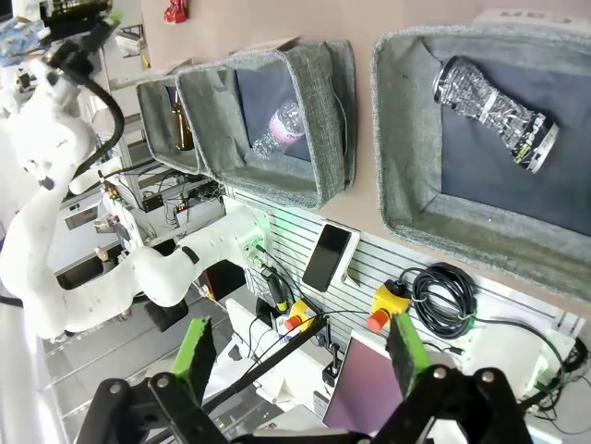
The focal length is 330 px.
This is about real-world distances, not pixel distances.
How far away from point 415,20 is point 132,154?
7.285 ft

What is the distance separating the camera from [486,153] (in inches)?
12.58

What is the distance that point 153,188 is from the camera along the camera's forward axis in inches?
87.70

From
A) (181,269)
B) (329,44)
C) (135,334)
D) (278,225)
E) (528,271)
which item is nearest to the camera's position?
(528,271)

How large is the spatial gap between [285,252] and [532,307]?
2.221ft

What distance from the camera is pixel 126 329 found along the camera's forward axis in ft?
10.702

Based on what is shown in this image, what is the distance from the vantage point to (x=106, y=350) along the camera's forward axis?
2.993m

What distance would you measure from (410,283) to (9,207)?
454.4 centimetres

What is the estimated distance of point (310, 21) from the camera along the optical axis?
41.1cm

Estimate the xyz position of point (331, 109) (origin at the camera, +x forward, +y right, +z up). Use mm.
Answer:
(392, 43, 146)

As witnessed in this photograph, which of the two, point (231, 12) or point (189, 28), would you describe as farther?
point (189, 28)

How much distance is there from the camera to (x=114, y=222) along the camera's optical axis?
7.790ft

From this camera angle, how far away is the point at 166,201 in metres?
2.338

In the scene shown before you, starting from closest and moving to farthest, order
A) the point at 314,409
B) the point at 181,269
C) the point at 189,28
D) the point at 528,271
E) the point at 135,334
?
the point at 528,271 → the point at 189,28 → the point at 181,269 → the point at 314,409 → the point at 135,334

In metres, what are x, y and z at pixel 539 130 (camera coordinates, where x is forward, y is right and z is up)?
(0.228, 0.213, 0.085)

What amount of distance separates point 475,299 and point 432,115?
375mm

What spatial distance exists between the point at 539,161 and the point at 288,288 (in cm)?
88.1

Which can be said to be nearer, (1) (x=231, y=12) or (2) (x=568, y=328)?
(2) (x=568, y=328)

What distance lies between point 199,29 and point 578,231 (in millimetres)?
747

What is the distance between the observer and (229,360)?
47.47 inches

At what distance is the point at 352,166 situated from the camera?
472 millimetres

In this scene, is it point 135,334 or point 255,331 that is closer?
point 255,331

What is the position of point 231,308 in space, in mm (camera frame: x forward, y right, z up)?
(1229, -246, -305)
